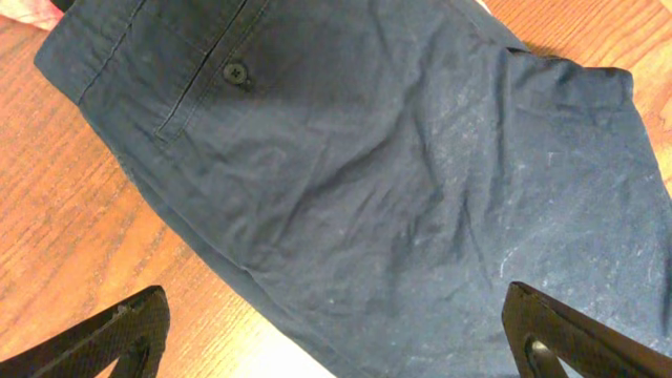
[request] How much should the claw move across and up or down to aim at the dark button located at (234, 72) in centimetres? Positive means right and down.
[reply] -6.9, -4.6
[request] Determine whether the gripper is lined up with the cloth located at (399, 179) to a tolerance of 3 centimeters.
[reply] no
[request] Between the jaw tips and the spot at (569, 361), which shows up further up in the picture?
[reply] the jaw tips
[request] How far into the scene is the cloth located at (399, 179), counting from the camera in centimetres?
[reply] 24.8
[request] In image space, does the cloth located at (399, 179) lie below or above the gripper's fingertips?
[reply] above
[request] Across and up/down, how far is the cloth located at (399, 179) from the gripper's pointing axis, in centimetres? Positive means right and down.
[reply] 4.7, 2.6
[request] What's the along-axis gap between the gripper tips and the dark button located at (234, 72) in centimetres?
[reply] 17.4
